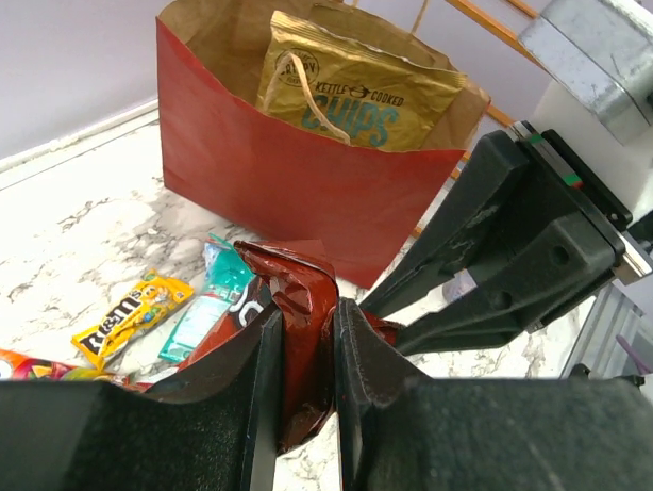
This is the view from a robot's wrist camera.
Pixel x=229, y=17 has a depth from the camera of 440 millimeters.
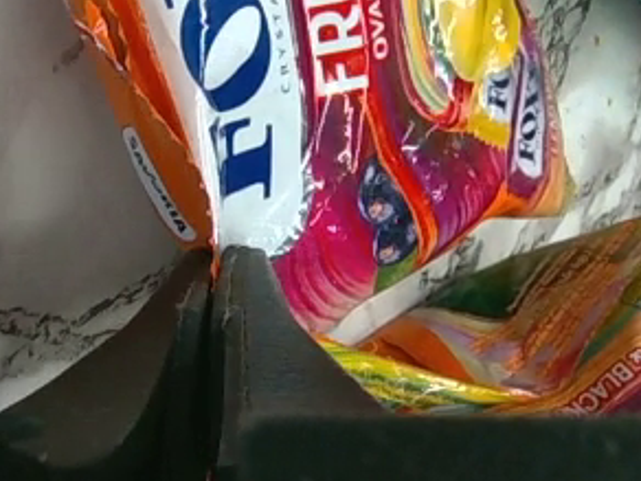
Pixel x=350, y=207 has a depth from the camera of 163 millimeters.
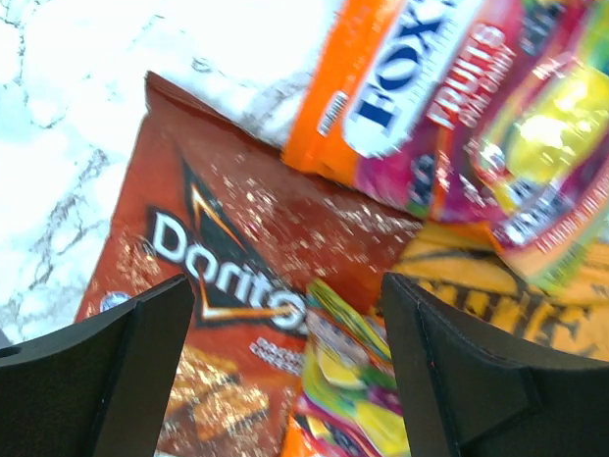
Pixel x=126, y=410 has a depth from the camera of 93 millimeters.
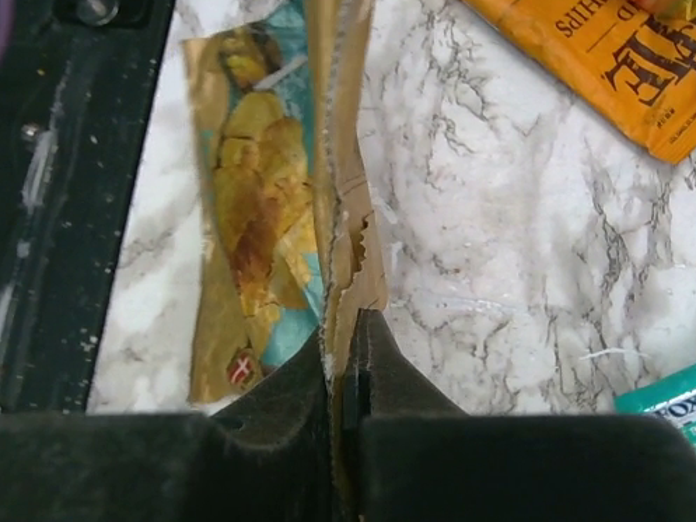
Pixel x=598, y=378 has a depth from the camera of 306 millimeters.
